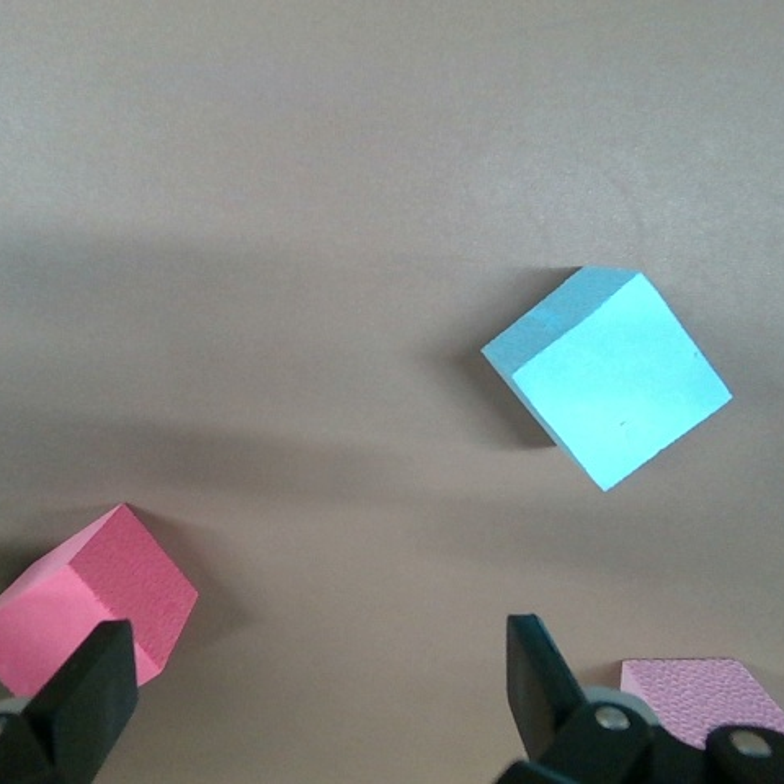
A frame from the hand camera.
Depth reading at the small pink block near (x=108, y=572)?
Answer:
265mm, roughly.
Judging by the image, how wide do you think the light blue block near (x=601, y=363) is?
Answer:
Around 60mm across.
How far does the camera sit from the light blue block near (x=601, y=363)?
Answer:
Depth: 230mm.
